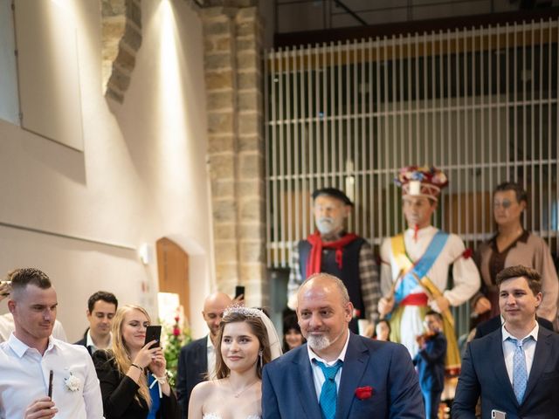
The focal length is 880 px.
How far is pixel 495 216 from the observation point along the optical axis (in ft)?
28.0

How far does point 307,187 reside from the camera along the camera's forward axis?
10.3m

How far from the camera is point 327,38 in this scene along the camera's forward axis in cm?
1117

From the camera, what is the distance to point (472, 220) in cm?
980

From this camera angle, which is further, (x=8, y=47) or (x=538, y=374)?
(x=8, y=47)

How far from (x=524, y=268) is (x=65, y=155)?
143 inches

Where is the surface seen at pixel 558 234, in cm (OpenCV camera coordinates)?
(299, 27, 938)

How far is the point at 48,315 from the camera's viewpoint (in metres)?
3.90

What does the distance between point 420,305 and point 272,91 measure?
11.9 ft

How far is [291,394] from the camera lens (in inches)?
138

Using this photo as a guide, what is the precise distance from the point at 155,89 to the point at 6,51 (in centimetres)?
258

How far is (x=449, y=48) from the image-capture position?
9.96 m

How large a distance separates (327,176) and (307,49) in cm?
156

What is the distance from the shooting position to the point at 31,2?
6.36 m

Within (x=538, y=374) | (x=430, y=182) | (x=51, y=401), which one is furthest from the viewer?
(x=430, y=182)

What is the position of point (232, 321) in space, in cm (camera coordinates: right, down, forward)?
(-23, 54, 423)

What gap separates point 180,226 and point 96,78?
222 centimetres

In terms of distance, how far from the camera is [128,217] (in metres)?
7.78

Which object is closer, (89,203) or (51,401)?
(51,401)

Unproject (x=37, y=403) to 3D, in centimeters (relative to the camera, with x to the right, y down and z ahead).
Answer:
(-100, 80, 361)

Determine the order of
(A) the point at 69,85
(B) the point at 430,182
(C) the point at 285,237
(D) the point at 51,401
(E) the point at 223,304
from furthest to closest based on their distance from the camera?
(C) the point at 285,237, (B) the point at 430,182, (A) the point at 69,85, (E) the point at 223,304, (D) the point at 51,401

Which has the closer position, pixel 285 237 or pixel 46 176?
pixel 46 176

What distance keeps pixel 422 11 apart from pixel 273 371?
8.90 metres
